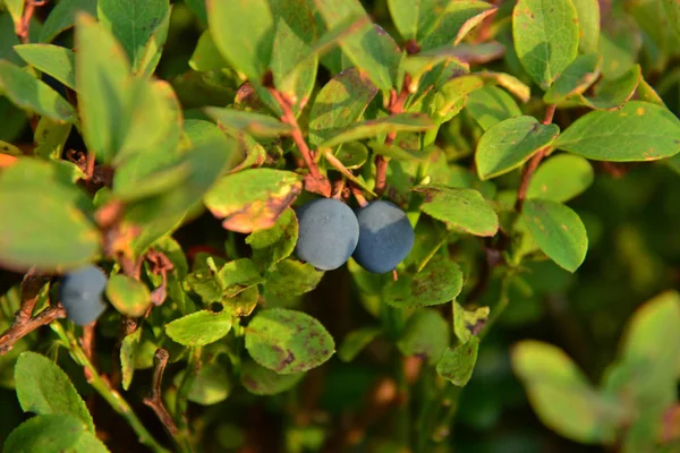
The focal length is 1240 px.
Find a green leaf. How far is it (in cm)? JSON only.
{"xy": [101, 88], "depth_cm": 13.7}
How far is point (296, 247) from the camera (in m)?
0.162
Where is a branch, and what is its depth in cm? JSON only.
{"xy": [391, 136], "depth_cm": 16.1}
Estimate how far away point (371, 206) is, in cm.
16.5
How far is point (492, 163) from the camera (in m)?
0.162
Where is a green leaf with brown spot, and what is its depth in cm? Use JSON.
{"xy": [381, 128], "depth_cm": 14.6}
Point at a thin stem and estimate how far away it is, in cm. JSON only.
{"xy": [159, 393], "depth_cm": 17.3}
